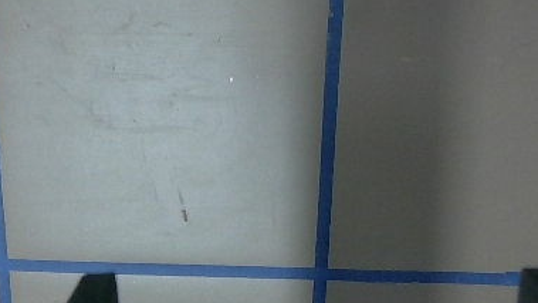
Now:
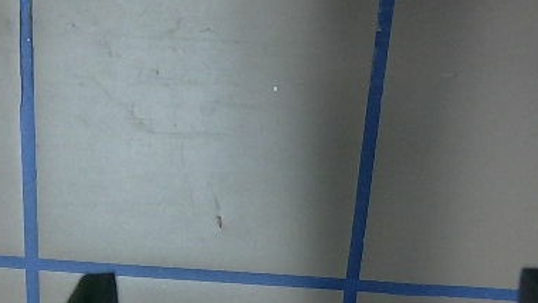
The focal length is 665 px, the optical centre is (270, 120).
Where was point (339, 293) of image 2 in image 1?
[309, 283]
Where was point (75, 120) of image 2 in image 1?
[36, 119]
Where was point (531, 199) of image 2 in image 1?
[497, 181]
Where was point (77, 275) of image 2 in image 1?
[47, 274]
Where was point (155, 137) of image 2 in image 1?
[115, 133]
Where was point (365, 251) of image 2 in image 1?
[333, 239]
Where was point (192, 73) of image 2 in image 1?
[148, 67]
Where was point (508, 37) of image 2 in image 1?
[462, 17]
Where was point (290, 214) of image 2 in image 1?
[255, 205]
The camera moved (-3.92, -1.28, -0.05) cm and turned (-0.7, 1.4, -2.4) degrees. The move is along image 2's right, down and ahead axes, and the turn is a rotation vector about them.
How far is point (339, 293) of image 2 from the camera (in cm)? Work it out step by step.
In image 1: (309, 283)
Lens distortion: small
With the camera's turn undone = (309, 283) rotated by (0.7, -1.4, 2.4) degrees = (286, 275)
Parallax in x = 286 - 339 = -53 px
Pixels from centre = 286 - 270 = 16 px
Depth = (focal length · move right - pixels from centre · move ahead) / parallax = (665 · (-3.92) - 16 · (-0.05)) / (-53) = (-2606.8 - (-0.8)) / (-53) = -2606 / (-53) = 49.2 cm
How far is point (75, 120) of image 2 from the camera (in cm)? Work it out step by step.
In image 1: (36, 119)
Lens distortion: small
With the camera's turn undone = (36, 119) rotated by (0.7, -1.4, 2.4) degrees = (18, 101)
Parallax in x = 18 - 75 = -57 px
Pixels from centre = 18 - 270 = -252 px
Depth = (focal length · move right - pixels from centre · move ahead) / parallax = (665 · (-3.92) - (-252) · (-0.05)) / (-57) = (-2606.8 - 12.6) / (-57) = -2619.4 / (-57) = 46.0 cm
